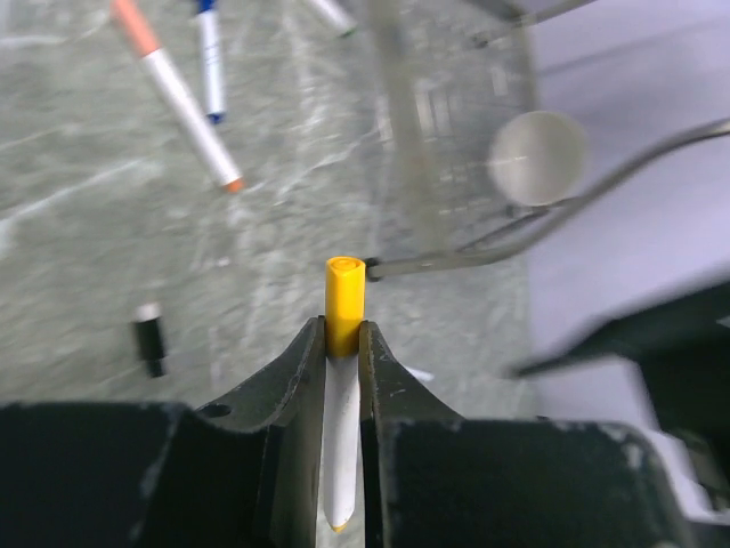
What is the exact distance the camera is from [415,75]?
1.579 feet

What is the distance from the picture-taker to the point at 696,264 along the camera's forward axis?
64.2cm

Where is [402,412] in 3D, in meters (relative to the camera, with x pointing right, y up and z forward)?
(0.007, -0.023, 0.076)

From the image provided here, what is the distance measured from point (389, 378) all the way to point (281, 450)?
3.7 cm

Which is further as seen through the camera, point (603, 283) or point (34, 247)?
point (603, 283)

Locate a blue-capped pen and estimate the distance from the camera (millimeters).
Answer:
(208,51), 288 millimeters

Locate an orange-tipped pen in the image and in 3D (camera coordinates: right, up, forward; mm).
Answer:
[184,103], at (-110, 106, 272)

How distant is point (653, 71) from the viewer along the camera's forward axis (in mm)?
682

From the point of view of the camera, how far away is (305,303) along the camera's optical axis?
1.122ft

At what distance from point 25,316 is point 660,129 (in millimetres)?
807

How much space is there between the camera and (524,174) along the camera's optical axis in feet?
1.94

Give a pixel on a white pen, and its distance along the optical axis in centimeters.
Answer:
(339,458), 16.6 centimeters

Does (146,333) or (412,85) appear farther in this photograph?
(412,85)

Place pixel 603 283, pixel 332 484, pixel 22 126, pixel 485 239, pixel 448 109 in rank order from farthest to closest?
pixel 603 283
pixel 485 239
pixel 448 109
pixel 22 126
pixel 332 484

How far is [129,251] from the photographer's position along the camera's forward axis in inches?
9.61

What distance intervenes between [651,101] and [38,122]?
789 mm

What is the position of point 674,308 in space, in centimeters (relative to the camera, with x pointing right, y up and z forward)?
(12.9, -1.3, 18.3)

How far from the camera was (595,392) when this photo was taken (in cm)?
73.2

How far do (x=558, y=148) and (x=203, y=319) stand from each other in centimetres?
48.3

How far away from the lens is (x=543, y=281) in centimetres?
77.3

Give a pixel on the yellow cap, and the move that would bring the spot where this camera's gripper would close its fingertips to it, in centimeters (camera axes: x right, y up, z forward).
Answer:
[343,291], offset (0.0, 1.3, -1.5)

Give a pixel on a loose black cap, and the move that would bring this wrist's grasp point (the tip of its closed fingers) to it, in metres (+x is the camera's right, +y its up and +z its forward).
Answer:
[149, 344], offset (-0.114, -0.020, 0.100)
